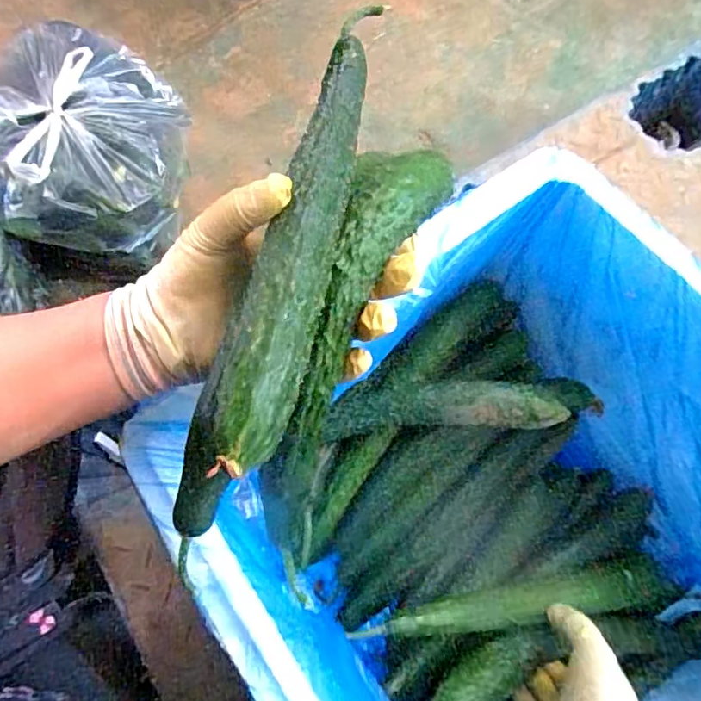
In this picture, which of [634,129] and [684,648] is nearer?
[684,648]

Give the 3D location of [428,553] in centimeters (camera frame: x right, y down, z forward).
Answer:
(6.5, 18.3, 53.9)

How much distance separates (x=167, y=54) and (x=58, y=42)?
0.313m

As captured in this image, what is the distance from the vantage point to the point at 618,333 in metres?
0.483

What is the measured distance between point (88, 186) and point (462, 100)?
703 millimetres

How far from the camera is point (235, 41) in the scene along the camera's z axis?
3.230ft

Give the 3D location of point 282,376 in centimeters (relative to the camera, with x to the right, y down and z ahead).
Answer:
(-3.0, 1.0, 22.5)

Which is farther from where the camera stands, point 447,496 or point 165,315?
point 447,496

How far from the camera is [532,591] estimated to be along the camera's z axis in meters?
0.516

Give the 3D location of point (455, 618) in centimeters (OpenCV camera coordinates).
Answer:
(7.8, 21.3, 48.2)

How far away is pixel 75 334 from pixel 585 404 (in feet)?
1.415

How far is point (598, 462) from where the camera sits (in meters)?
0.595

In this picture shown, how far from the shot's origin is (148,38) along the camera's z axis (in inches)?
38.07

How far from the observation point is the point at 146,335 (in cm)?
27.6

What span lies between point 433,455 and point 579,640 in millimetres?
167

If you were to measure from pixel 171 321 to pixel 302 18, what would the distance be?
0.976m

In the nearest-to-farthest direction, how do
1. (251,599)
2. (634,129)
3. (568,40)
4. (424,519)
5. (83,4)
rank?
(251,599), (424,519), (634,129), (83,4), (568,40)

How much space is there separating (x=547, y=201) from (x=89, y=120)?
59.2 centimetres

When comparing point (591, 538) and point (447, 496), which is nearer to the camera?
point (447, 496)

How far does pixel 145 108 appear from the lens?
28.33 inches

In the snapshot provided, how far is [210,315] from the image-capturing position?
27.2 centimetres

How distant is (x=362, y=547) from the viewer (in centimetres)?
52.2

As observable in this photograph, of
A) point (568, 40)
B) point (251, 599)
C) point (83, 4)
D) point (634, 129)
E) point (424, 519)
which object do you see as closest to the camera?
point (251, 599)
